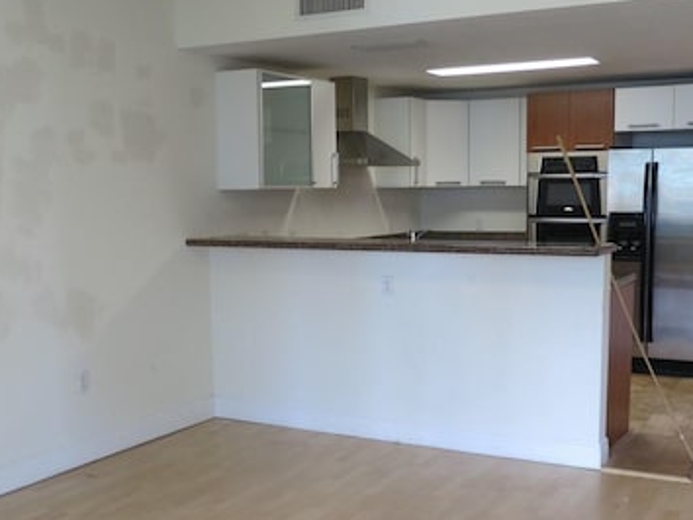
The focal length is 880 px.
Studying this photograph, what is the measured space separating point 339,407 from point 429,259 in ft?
3.48

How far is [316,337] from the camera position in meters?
5.19

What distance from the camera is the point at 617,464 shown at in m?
4.41

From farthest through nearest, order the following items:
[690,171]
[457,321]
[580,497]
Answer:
[690,171] > [457,321] > [580,497]

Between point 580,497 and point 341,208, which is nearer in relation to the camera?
point 580,497

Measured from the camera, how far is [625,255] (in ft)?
22.0

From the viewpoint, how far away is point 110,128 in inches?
187

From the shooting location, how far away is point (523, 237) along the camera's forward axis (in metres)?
7.68

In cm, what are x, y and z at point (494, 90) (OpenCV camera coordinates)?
(125, -142, 751)

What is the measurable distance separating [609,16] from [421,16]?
92 centimetres

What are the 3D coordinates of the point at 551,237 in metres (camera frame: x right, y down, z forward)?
(1.68, -0.18, 7.16)

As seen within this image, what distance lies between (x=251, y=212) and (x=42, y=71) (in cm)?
188

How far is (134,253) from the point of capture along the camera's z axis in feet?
16.2

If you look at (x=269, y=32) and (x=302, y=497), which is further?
(x=269, y=32)

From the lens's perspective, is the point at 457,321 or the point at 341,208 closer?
the point at 457,321

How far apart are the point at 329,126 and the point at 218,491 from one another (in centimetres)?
255

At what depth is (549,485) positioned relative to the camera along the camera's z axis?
4126 millimetres

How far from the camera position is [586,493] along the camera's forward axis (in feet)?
13.2

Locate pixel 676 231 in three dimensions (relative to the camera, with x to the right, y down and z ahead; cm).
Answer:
(247, -21, 653)

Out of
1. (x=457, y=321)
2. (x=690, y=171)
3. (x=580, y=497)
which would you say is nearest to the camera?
(x=580, y=497)

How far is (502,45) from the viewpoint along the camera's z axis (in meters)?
5.28

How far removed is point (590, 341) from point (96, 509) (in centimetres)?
249

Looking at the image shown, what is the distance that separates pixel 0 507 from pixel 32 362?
71cm
